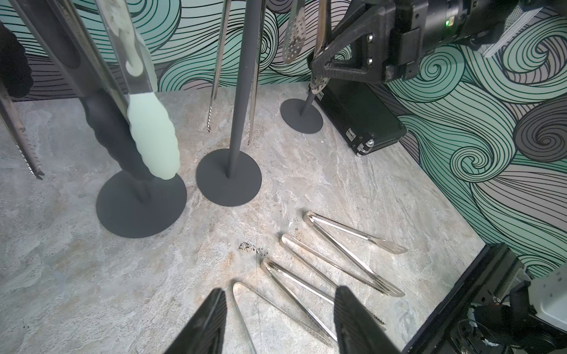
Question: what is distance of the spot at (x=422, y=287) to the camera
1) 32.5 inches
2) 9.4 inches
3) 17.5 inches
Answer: 3) 17.5 inches

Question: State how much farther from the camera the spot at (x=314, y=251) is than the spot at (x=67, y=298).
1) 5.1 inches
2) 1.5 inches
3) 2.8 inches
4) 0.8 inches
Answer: 1) 5.1 inches

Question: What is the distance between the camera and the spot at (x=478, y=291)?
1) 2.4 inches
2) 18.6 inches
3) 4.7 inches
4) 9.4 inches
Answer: 2) 18.6 inches

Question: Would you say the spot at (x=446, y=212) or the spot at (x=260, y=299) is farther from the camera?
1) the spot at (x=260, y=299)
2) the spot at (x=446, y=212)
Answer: 2) the spot at (x=446, y=212)

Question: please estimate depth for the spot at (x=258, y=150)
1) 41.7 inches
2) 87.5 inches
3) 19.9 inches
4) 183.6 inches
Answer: 3) 19.9 inches

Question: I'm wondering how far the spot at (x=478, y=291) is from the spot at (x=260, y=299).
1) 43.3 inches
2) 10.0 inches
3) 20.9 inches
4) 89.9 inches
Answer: 3) 20.9 inches

